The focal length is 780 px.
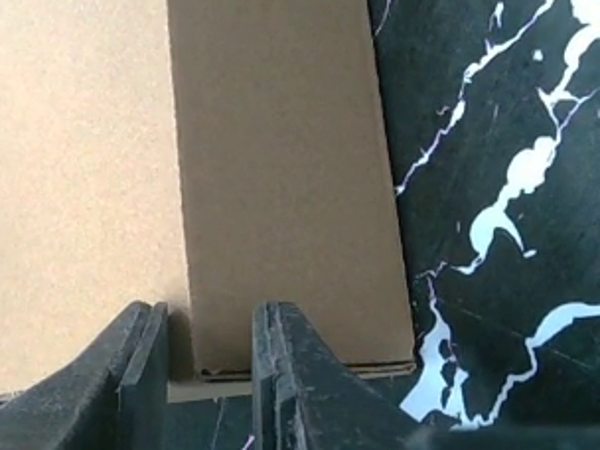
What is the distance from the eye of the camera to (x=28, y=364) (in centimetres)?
19.4

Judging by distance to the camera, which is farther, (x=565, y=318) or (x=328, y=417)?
(x=565, y=318)

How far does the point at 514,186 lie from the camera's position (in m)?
0.17

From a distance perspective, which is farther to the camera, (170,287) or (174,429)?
(174,429)

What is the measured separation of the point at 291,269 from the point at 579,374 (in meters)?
0.06

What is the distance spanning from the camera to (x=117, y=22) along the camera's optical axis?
172mm

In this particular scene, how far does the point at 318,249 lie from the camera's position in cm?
16.7

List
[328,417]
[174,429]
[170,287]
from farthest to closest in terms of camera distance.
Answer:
[174,429]
[170,287]
[328,417]

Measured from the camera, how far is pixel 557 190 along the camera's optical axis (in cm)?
15.7

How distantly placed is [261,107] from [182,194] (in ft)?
0.10

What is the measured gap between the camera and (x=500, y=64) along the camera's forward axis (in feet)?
0.55

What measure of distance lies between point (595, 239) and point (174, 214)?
0.263 ft

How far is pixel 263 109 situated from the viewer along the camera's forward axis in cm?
16.6

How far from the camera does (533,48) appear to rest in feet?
0.54

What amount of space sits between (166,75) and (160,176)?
20 millimetres

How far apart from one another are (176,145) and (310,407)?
7.8cm

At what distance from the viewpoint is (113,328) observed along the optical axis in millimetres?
126

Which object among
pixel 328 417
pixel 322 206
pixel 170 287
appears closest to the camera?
pixel 328 417

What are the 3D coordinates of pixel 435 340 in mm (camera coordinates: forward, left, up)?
(178, -30, -26)

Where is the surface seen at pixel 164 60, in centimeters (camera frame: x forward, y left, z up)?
(15.6, 2.7, 3.3)

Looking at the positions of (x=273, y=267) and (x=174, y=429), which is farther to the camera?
(x=174, y=429)

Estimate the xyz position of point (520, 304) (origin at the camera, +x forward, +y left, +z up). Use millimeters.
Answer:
(162, -45, -16)

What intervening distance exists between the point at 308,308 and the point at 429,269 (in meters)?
0.04
